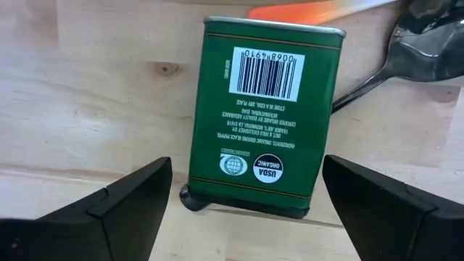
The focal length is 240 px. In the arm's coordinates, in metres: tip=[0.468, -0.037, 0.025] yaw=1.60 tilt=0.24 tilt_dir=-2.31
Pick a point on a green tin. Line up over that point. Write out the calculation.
Green tin: at (262, 115)
Spot straight below the gripper: (253, 169)
Error right in the picture ~ 0.003 m
Error up in the picture ~ 0.025 m
Picture right, in the arm's axes = (cos(yaw), sin(yaw)) = (cos(1.60), sin(1.60)) = (-0.029, 1.000)
Picture up, in the arm's axes = (-sin(yaw), cos(yaw)) = (-1.000, -0.029)
Move = error right * picture right + error up * picture up = 0.003 * (-0.029, 1.000) + 0.025 * (-1.000, -0.029) = (-0.025, 0.002) m
Goal = tip + move = (0.468, -0.037) + (-0.025, 0.002) = (0.443, -0.035) m
Distance to move = sqrt((-0.025)**2 + 0.002**2) = 0.025 m
Already lined up (within 0.02 m)? 0.025 >= 0.02, so no
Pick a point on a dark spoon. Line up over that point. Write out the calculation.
Dark spoon: at (425, 43)
Spot straight below the gripper: (253, 169)
Error right in the picture ~ 0.074 m
Error up in the picture ~ 0.057 m
Picture right, in the arm's axes = (cos(yaw), sin(yaw)) = (cos(1.60), sin(1.60)) = (-0.029, 1.000)
Picture up, in the arm's axes = (-sin(yaw), cos(yaw)) = (-1.000, -0.029)
Move = error right * picture right + error up * picture up = 0.074 * (-0.029, 1.000) + 0.057 * (-1.000, -0.029) = (-0.059, 0.072) m
Goal = tip + move = (0.468, -0.037) + (-0.059, 0.072) = (0.409, 0.035) m
Distance to move = sqrt((-0.059)**2 + 0.072**2) = 0.093 m
Already lined up (within 0.02 m)? 0.093 >= 0.02, so no
